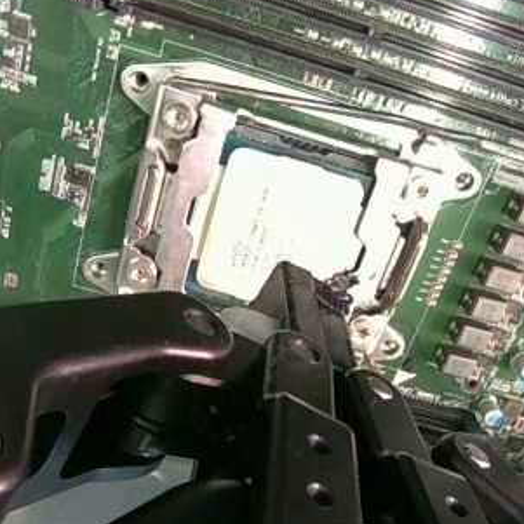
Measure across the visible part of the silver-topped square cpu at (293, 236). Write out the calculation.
True size ≈ 4.5 cm
Edge pixels: (206, 209), (357, 256)
Apparent size = √((357 − 206)² + (256 − 209)²) = 158 px
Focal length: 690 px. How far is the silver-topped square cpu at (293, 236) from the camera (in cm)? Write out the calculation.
Distance from the camera = focal length × true size ÷ apparent size = 690 × 4.5 ÷ 158 = 19.7 cm
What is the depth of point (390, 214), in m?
0.192
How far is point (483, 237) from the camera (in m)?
0.204
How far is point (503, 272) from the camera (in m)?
0.202
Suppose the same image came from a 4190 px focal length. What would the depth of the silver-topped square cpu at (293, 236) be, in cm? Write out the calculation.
Distance from the camera = focal length × true size ÷ apparent size = 4190 × 4.5 ÷ 158 = 119.3 cm
